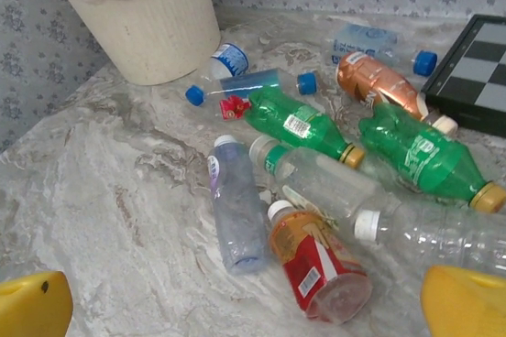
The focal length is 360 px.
To push the green bottle at (434, 161) off the farther of the photo's left and right edges, which side of it do I poke, left or right?
right
On a centred gripper, which side is a bumper pad against the checkerboard at (482, 83) least needed, left or right?
left
Does the right half of the photo contain more or less of the green bottle at (434, 161) than the left half?
more
